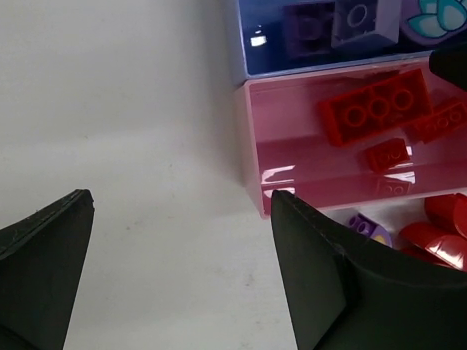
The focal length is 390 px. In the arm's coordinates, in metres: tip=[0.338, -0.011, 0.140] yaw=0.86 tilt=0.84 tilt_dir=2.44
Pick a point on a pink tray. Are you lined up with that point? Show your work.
Pink tray: pixel (291, 150)
Going straight down, the gripper lands at: (188, 169)
Gap right in the image ≈ 0.073 m
Gap up in the image ≈ 0.012 m
Image right, in the arm's axes = (cos(yaw), sin(yaw)) = (cos(0.86), sin(0.86)) = (0.652, 0.758)
Image up, in the arm's axes = (-sin(yaw), cos(yaw)) = (-0.758, 0.652)
Move = gap right × image right + gap up × image up = 0.073 × (0.652, 0.758) + 0.012 × (-0.758, 0.652) = (0.038, 0.063) m
Target = tip + move = (0.338, -0.011) + (0.038, 0.063) = (0.376, 0.052) m
Length of the move = √(0.038² + 0.063²) = 0.074 m
Lined up (within 0.02 m)? 0.074 ≥ 0.02, so no
